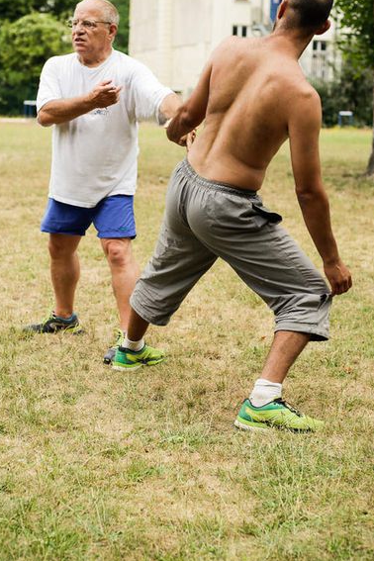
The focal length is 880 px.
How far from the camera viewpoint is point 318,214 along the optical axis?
3.96 meters

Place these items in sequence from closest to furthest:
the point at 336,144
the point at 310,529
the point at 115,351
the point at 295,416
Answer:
the point at 310,529, the point at 295,416, the point at 115,351, the point at 336,144

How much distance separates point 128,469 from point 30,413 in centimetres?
79

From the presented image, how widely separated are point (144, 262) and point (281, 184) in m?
6.67

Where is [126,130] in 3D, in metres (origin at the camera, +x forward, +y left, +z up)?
(5.27, 0.36, 0.90)

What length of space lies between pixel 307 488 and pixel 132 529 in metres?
0.76

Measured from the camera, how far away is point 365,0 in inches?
679

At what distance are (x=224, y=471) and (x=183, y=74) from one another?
162 ft

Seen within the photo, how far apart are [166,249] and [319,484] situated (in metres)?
1.48

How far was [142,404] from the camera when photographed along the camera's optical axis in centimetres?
444

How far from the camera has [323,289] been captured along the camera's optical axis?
4.15m

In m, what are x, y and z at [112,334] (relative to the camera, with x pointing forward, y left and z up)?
(5.78, 0.49, -0.36)

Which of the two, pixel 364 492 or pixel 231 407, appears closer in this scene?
pixel 364 492

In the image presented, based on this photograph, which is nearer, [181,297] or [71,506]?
[71,506]

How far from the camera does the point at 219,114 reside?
4024mm

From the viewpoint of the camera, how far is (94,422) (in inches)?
163

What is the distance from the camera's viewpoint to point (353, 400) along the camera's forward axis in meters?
4.56

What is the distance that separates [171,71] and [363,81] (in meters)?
16.8

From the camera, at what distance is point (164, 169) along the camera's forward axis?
1629 cm

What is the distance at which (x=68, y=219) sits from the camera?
5.47m

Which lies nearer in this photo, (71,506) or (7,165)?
(71,506)

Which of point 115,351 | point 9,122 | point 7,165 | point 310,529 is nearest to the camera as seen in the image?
point 310,529

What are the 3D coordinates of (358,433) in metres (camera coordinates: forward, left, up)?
(4.10, -0.79, -0.71)
